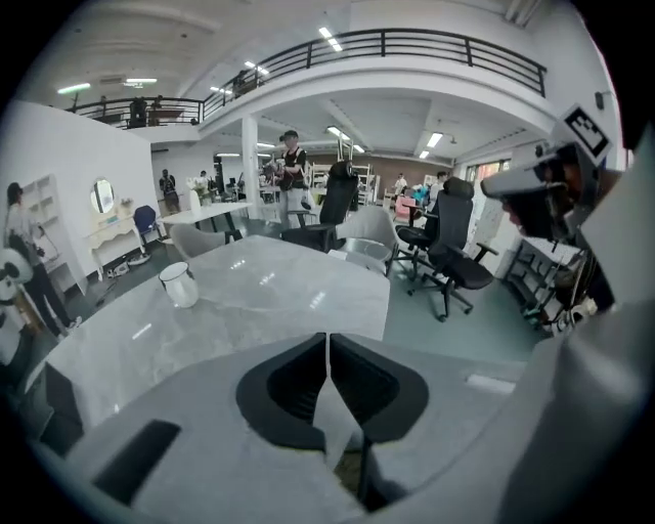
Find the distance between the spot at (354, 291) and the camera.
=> Maybe 39.4cm.
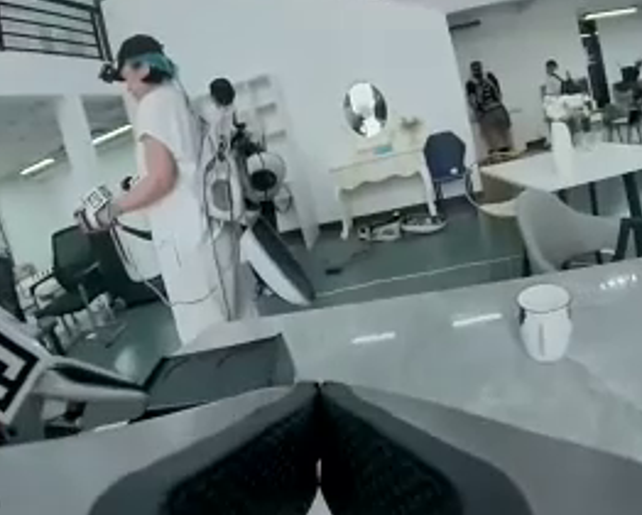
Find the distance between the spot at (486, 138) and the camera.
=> Maybe 523.0cm.
